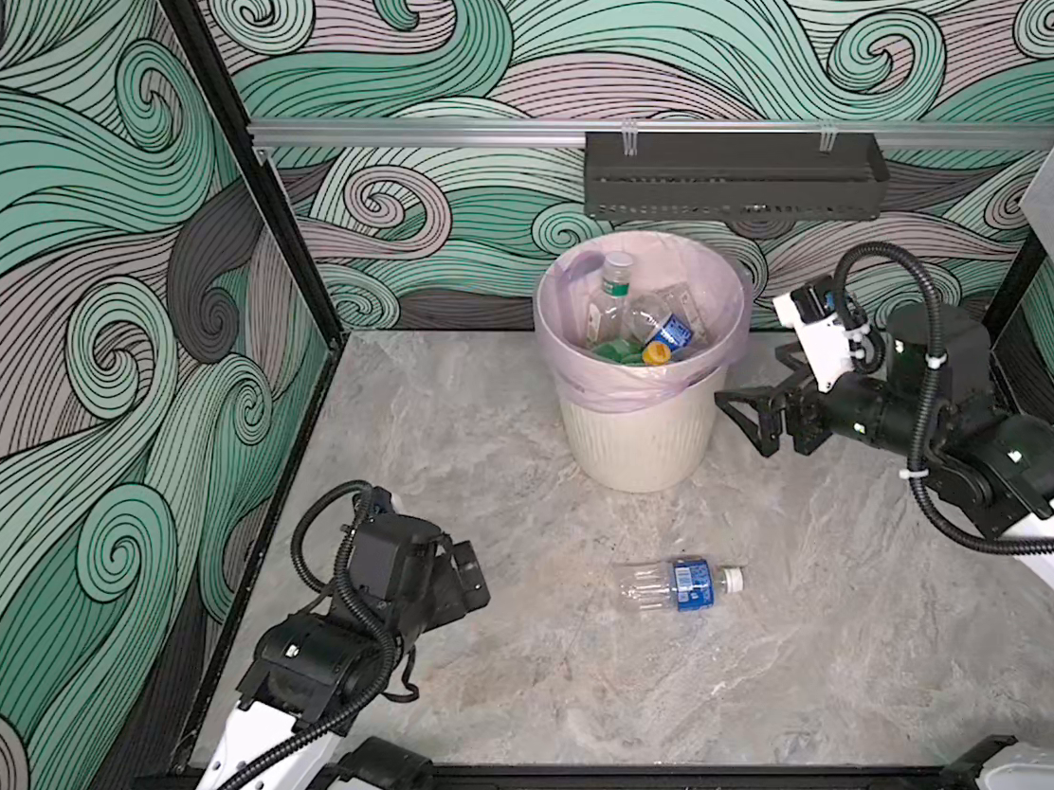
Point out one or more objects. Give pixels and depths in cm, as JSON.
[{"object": "clear bottle green cap", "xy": [612, 322], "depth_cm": 97.1}, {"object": "green bottle", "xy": [623, 351], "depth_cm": 92.1}]
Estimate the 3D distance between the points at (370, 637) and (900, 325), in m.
0.454
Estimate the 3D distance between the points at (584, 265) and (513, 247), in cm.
24.4
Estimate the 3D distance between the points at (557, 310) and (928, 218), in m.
0.622
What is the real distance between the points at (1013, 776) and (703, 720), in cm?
33.0
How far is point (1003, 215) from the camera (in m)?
1.094
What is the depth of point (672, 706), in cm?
83.4
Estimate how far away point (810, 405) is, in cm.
59.0
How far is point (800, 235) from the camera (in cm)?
113.3
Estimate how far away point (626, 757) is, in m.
0.798
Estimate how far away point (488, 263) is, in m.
1.177
